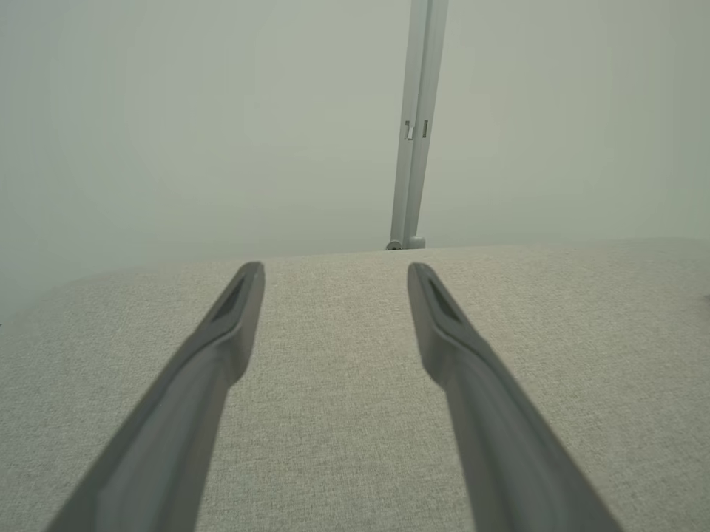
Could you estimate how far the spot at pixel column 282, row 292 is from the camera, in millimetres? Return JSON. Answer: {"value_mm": 410}
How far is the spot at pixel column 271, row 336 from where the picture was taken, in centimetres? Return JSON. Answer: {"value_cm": 34.0}
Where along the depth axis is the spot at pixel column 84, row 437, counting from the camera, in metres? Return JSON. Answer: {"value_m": 0.245}
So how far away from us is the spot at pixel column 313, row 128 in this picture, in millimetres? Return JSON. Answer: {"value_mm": 690}
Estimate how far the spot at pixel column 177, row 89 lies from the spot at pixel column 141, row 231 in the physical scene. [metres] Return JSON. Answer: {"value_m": 0.303}
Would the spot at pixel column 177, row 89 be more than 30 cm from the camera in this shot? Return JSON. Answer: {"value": true}
